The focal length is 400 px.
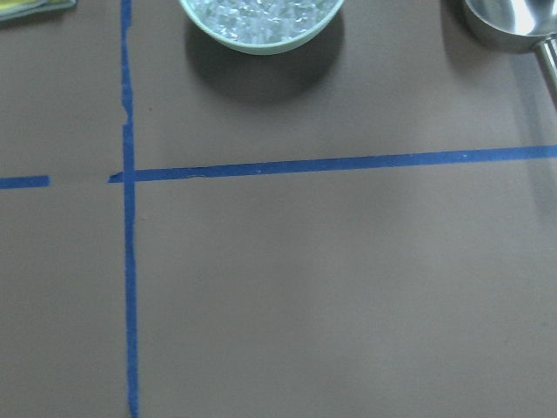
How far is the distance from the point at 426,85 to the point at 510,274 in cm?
17.0

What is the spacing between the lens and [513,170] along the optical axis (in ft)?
1.082

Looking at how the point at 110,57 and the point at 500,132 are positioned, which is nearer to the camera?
the point at 500,132

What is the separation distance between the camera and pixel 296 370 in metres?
0.338

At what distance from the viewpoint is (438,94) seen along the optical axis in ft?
1.098

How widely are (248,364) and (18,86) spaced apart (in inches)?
12.53

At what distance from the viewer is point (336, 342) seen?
1.100 ft

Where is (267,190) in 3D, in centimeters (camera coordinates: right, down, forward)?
(-1.0, -1.5, 34.2)

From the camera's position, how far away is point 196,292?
0.345m

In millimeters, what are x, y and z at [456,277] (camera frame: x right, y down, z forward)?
(145, 57, 331)

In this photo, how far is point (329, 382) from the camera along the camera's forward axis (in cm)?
33.5

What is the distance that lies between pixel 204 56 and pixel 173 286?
0.201 m

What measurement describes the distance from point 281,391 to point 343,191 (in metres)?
0.177

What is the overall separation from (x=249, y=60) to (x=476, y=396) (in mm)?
337

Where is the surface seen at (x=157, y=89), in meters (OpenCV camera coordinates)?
(-0.106, -0.103, 0.350)

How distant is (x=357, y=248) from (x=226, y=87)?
17.7 cm

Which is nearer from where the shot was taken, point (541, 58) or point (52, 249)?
point (541, 58)

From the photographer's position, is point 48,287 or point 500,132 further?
point 48,287

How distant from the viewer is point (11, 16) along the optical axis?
1.163 ft

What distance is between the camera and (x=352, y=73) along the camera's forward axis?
34.0 cm

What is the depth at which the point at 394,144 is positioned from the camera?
336 mm
